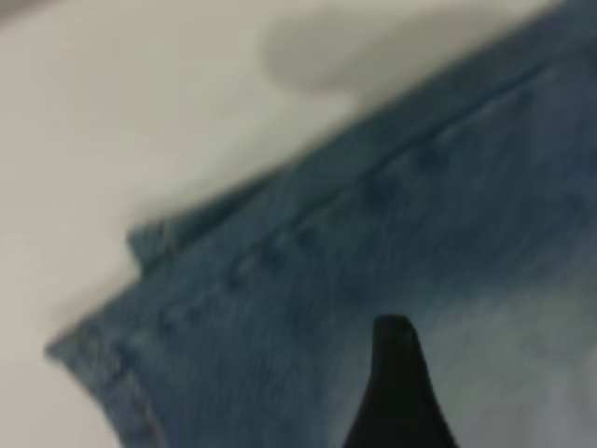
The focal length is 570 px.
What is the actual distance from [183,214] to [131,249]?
0.026 metres

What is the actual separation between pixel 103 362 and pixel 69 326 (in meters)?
0.021

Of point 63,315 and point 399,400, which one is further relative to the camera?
point 63,315

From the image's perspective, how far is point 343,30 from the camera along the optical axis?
0.213 m

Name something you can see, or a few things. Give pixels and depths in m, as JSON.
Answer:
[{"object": "hem", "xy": [131, 393], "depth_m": 0.238}]

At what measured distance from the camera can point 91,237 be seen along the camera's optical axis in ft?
0.761

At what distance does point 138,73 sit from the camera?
220 millimetres

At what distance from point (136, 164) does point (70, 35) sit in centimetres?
5.4

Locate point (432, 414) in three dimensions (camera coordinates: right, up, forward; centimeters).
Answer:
(1.9, -2.8, 8.7)

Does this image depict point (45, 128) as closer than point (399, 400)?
No

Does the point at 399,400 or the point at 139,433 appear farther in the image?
the point at 139,433

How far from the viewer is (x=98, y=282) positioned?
234 mm

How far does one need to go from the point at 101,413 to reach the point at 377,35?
190mm

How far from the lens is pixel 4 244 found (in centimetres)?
23.6

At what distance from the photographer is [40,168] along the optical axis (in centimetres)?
22.9

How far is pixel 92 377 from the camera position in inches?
9.42

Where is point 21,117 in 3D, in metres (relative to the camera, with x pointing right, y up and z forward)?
(-0.111, 0.044, 0.226)

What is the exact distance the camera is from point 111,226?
230 mm
